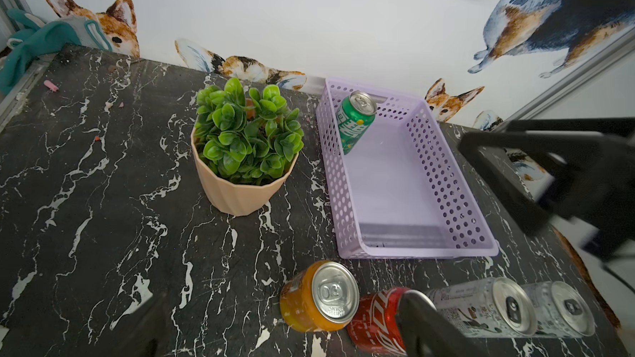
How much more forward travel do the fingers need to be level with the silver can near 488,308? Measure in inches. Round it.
approx. 4 in
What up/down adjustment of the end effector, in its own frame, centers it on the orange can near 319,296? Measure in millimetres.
down: 131 mm
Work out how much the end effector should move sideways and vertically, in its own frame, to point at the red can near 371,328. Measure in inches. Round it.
right: 4 in, then down: 8 in
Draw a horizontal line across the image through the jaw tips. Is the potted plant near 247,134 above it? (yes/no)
yes
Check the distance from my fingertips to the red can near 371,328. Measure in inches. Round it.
approx. 10 in
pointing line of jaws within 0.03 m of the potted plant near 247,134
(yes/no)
no
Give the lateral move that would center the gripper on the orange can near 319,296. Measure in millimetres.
right: 34 mm
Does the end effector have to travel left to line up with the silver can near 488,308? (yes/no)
no
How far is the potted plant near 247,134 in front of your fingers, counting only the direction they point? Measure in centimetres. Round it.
approx. 20 cm
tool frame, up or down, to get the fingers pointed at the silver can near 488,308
down
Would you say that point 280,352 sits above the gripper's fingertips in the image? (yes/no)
no
